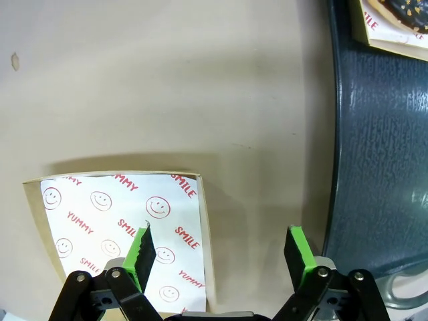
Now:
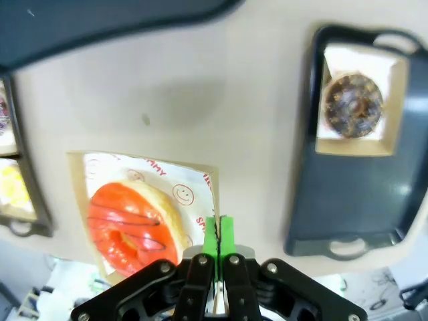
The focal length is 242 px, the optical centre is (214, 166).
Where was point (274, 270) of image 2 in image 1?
on the gripper
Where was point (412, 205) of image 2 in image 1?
out of view
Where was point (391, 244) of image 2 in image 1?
out of view
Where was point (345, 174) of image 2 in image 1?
[420, 132]
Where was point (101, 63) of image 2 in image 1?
out of view
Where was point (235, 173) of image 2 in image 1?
[178, 145]
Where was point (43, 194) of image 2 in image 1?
out of view
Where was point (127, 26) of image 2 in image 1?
out of view
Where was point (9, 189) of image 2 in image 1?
out of view
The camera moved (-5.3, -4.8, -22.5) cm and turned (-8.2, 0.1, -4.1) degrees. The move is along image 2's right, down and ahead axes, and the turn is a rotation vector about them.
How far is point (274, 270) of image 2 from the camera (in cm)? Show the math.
In image 1: it moves with the camera, so can't triangulate
Depth ≈ 9.4 cm
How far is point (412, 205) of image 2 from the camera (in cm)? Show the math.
In image 1: out of view, so can't triangulate
Depth ≈ 36.8 cm
